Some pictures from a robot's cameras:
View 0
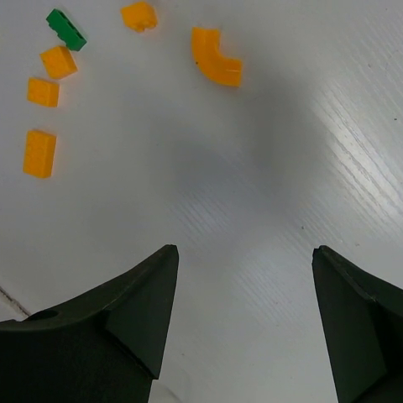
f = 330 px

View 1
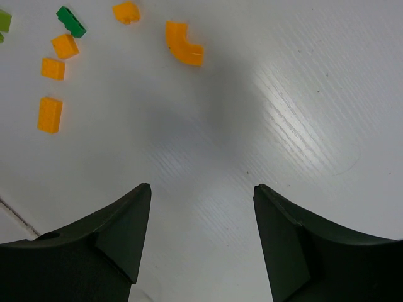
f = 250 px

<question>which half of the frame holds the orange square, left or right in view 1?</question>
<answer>left</answer>
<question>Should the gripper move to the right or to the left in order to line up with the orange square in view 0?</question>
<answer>left</answer>
